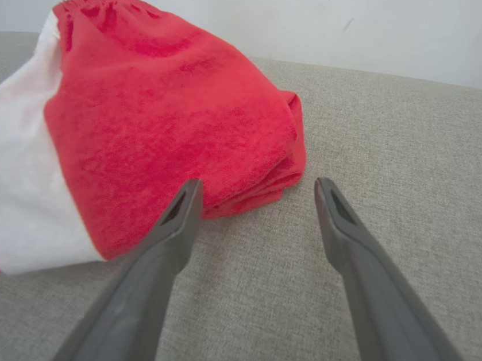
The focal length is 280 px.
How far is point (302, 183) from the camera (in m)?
0.162
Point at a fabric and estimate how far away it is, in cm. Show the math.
Location: (138, 109)
Opposite edges: (44, 268), (218, 38)
Size in the image = √((218 − 44)² + (268 − 38)²) = 288 px
True size ≈ 11.7 cm
Distance = focal length × true size / size in the image = 280 × 11.7 / 288 = 11.4 cm
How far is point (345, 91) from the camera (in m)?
0.249
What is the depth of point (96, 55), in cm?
11.2
